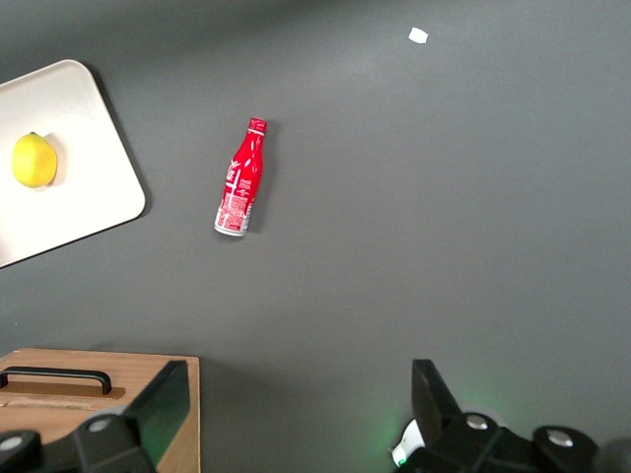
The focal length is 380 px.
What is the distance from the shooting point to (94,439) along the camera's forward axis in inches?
3.59

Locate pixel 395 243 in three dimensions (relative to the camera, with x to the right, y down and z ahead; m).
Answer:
(0.129, 0.012, 0.649)

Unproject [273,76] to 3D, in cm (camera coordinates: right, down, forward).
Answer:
(-7.4, -25.7, 60.4)

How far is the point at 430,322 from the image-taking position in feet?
2.20

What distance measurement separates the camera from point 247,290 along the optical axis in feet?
2.17

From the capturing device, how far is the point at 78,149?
0.62 metres

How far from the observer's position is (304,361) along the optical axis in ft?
2.23

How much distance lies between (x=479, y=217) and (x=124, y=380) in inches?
24.81

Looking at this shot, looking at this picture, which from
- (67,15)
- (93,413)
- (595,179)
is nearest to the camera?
(93,413)

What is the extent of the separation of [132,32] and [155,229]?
1.028 ft

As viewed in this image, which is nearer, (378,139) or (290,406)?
(378,139)

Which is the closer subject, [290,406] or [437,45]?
[437,45]

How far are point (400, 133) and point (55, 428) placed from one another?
0.64m

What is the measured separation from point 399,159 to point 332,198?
0.420ft

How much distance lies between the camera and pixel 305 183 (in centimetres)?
63.2

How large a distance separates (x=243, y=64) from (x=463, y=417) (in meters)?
0.62

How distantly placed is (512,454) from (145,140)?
0.66 metres

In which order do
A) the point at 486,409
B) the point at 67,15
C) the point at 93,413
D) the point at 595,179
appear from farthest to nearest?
1. the point at 486,409
2. the point at 595,179
3. the point at 67,15
4. the point at 93,413

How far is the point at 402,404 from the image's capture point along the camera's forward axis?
696 millimetres

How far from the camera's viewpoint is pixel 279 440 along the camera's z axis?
0.70m

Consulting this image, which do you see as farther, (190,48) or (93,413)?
(190,48)

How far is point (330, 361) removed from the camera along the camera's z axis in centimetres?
68.1

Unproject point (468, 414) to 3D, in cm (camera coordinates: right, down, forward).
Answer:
(3.9, 4.7, 10.0)
